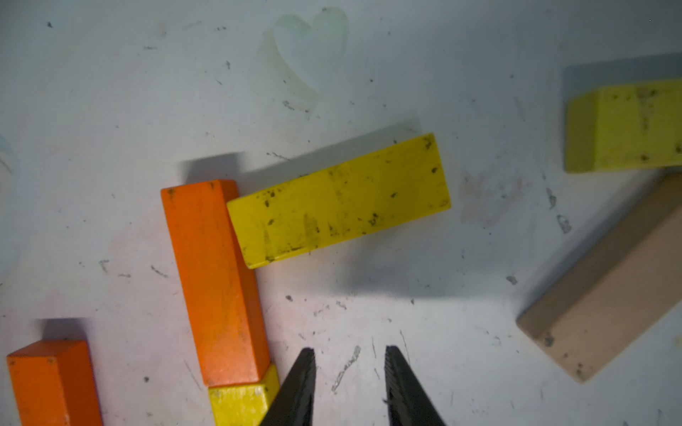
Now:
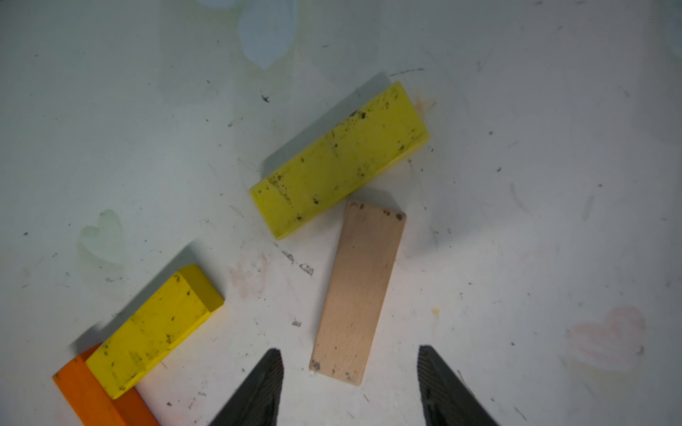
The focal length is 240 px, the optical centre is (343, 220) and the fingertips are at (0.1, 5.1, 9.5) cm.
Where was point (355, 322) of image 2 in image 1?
[629, 314]
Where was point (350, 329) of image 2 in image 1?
[617, 319]
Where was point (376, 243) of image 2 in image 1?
out of view
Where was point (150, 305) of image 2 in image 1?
[367, 164]
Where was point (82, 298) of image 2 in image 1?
[235, 111]
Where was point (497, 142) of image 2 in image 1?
out of view
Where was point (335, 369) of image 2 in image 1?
[568, 354]
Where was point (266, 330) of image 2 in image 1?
[469, 270]
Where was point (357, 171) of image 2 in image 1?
out of view
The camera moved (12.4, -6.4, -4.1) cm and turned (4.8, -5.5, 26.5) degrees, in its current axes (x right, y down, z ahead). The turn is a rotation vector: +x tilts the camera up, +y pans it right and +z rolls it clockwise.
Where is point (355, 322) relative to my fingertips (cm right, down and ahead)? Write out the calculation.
Match in image 1: (629, 314)
Lens distortion: small
Corrected for the turn = (629, 314) rotated by (-4.8, 5.5, -26.5) degrees = (716, 185)
Shift in x = 716 - 355 = 361 px
Pixels from centre = 716 - 343 = 373 px
Depth = (focal length * move right - pixels from centre * move ahead) / shift = (240 * 12.4 - 373 * (-4.1)) / 361 = (2976 - (-1529.3)) / 361 = 4505.3 / 361 = 12.5 cm
Right of the camera ≈ 0.6 cm
Down from the camera ≈ 5.0 cm
Offset = (right, down, depth) - fingertips = (0.6, 5.0, 12.5) - (0.1, 5.1, 9.5) = (0.5, -0.1, 3.0) cm
Between the fingers? no
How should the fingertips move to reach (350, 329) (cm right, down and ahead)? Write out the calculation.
Match in image 1: (617, 319)
Lens distortion: small
Corrected for the turn = (617, 319) rotated by (-4.8, 5.5, -26.5) degrees = (706, 196)
Shift in x = 706 - 350 = 356 px
Pixels from centre = 706 - 343 = 363 px
Depth = (focal length * move right - pixels from centre * move ahead) / shift = (240 * 12.4 - 363 * (-4.1)) / 356 = (2976 - (-1488.3)) / 356 = 4464.3 / 356 = 12.5 cm
Right of the camera ≈ 0.3 cm
Down from the camera ≈ 5.3 cm
Offset = (right, down, depth) - fingertips = (0.3, 5.3, 12.5) - (0.1, 5.1, 9.5) = (0.2, 0.2, 3.0) cm
Between the fingers? no
